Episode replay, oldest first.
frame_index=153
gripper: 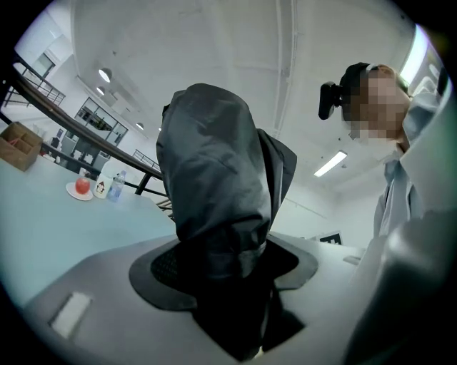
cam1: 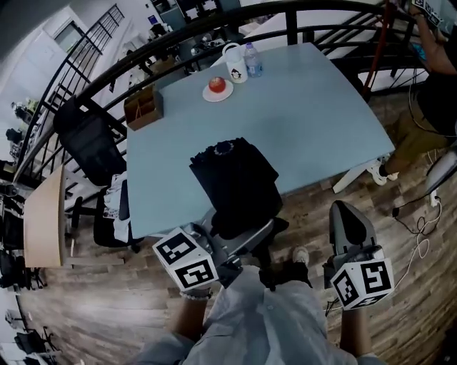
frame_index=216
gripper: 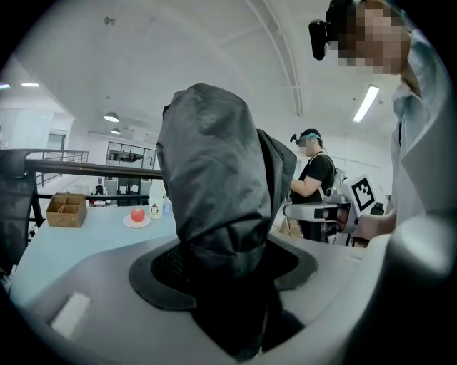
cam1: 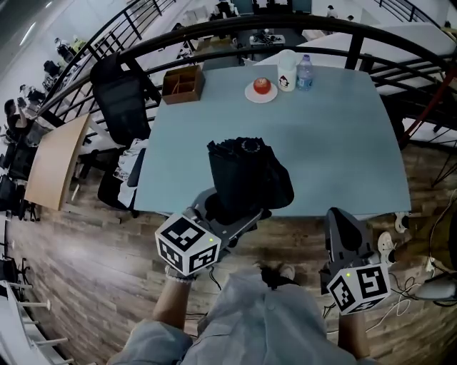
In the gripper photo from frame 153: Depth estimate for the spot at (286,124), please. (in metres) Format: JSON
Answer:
{"value_m": 2.35}
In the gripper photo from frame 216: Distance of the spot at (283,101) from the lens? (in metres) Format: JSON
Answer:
{"value_m": 2.70}
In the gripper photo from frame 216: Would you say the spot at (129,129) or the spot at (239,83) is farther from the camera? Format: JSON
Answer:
{"value": "spot at (129,129)"}
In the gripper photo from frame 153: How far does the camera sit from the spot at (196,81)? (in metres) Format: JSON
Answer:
{"value_m": 2.48}
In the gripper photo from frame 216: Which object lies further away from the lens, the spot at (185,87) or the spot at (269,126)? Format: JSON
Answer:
{"value": "spot at (269,126)"}
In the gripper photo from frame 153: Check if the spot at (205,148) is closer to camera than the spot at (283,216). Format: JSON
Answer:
{"value": true}
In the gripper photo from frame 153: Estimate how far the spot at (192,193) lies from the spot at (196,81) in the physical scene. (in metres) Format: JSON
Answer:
{"value_m": 3.87}
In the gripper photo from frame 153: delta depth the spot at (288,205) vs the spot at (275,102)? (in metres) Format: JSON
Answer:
{"value_m": 1.12}
